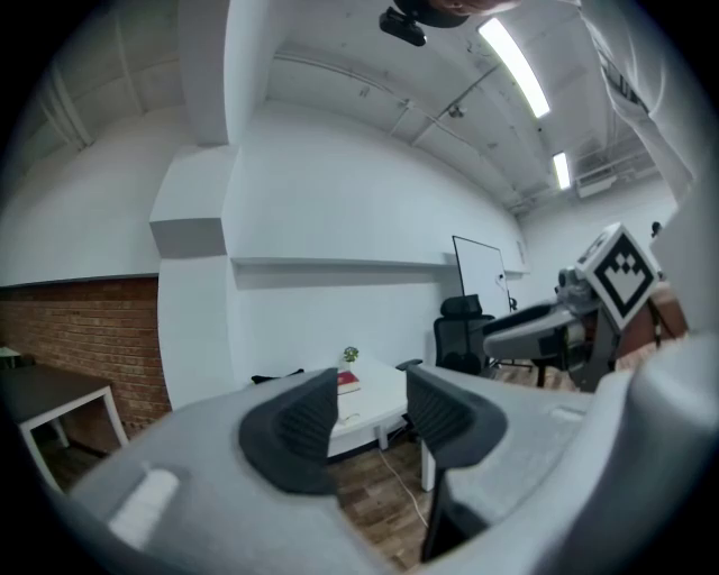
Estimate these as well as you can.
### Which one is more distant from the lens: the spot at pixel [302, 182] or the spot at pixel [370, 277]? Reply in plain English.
Given the spot at pixel [302, 182] and the spot at pixel [370, 277], the farther one from the lens is the spot at pixel [370, 277].

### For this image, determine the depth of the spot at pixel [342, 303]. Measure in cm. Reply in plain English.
The depth of the spot at pixel [342, 303] is 112.9cm.

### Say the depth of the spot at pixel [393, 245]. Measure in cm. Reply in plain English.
The camera's distance to the spot at pixel [393, 245] comes out to 120.2cm.

